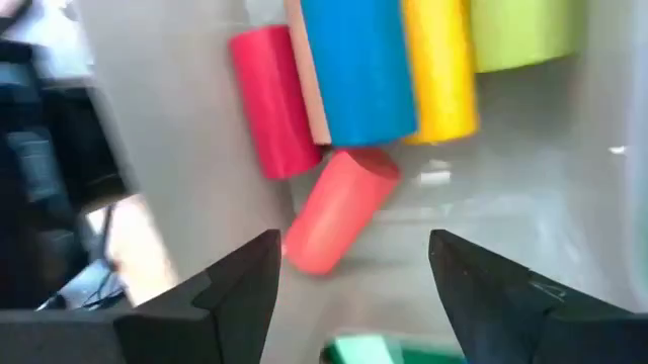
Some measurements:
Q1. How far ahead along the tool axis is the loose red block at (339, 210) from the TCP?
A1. Roughly 2.9 cm

